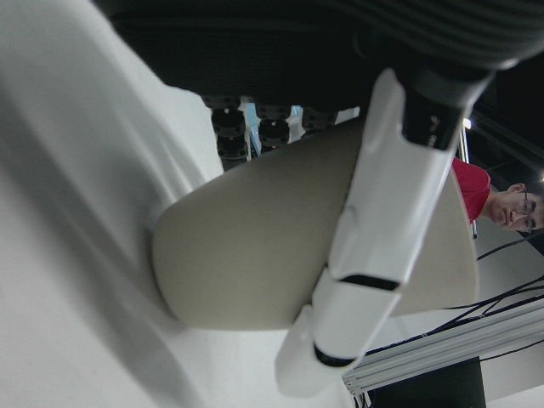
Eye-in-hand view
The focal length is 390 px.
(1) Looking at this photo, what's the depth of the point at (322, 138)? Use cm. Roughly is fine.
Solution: 12 cm
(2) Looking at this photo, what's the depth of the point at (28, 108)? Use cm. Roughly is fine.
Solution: 11 cm
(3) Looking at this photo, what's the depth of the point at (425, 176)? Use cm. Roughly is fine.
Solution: 8 cm
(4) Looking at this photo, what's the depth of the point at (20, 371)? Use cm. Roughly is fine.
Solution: 8 cm
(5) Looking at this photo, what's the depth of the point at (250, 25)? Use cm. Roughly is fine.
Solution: 8 cm
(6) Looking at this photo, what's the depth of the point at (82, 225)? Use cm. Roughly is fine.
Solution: 12 cm
